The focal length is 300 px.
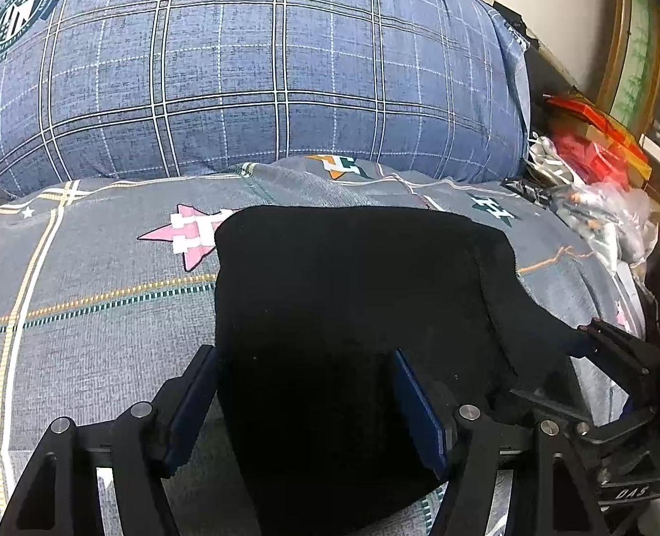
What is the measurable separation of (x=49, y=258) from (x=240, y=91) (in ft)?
0.976

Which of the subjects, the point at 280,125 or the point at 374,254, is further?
the point at 280,125

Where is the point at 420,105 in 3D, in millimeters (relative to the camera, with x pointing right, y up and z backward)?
(161, 280, -449)

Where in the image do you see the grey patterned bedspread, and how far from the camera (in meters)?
(75, 312), 0.146 meters

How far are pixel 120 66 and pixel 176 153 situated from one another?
0.494 ft

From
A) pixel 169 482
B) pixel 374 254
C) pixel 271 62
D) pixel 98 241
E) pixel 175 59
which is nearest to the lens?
pixel 169 482

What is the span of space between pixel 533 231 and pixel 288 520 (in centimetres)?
48.3

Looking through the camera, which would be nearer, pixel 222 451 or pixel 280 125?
pixel 222 451

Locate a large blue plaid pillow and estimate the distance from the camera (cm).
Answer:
[230,79], 31.6 cm

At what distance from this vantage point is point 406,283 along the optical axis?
0.147 m

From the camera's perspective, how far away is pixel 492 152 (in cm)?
57.8

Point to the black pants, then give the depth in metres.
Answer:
(347, 312), 0.128 metres

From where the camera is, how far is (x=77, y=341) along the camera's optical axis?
0.435 feet

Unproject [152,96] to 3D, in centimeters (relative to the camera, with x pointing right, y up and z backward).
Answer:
(-21.2, 21.6, -27.8)

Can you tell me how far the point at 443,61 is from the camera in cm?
43.4

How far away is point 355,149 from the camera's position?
0.450 m

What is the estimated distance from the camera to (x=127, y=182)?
300 millimetres

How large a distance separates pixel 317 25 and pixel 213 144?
23.5 centimetres

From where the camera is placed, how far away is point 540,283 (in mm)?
285

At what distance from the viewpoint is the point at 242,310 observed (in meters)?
0.119
